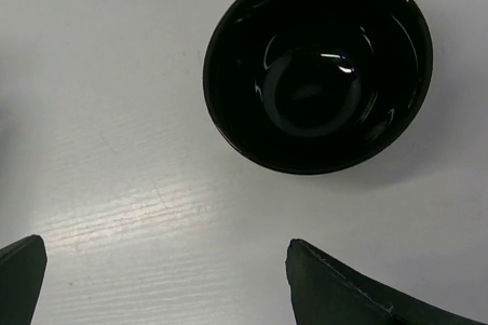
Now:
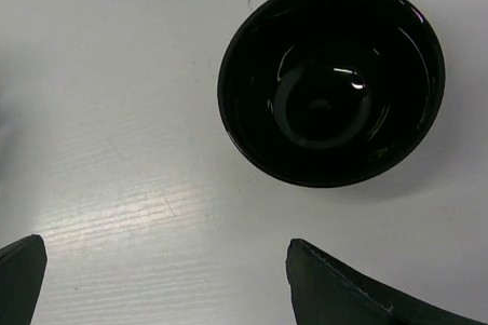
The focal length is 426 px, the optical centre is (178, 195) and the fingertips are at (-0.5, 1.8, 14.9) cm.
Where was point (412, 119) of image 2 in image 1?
[402, 98]
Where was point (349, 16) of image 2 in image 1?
out of view
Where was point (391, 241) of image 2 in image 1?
[386, 228]
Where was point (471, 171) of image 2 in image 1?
[466, 155]
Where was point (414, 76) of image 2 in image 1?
[402, 56]
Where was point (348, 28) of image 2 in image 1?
[333, 12]
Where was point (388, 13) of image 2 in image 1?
out of view
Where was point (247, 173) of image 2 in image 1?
[237, 163]
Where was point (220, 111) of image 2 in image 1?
[205, 101]
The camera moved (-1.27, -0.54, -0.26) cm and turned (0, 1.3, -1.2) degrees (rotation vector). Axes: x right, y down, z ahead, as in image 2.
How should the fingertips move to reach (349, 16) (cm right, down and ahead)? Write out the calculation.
In image 1: out of view, so can't triangulate
Depth by eye ~ 23.5 cm
Right of the camera = (x - centre x) * depth / focal length = (349 - 178) * 23.5 / 426 = 9.4 cm
Down from the camera = (y - centre y) * depth / focal length = (16 - 195) * 23.5 / 426 = -9.9 cm
Offset = (right, down, depth) - fingertips = (9.4, -9.9, 23.5) - (-0.5, 1.8, 14.9) = (9.9, -11.7, 8.6) cm
Would closing now pinch that exact spot? no
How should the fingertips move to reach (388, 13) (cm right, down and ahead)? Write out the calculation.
In image 1: out of view, so can't triangulate
Depth by eye ~ 22.0 cm
Right of the camera ~ 11.0 cm
Down from the camera ~ -9.5 cm
Offset = (right, down, depth) - fingertips = (11.0, -9.5, 22.0) - (-0.5, 1.8, 14.9) = (11.5, -11.3, 7.1) cm
Would closing now pinch that exact spot? no
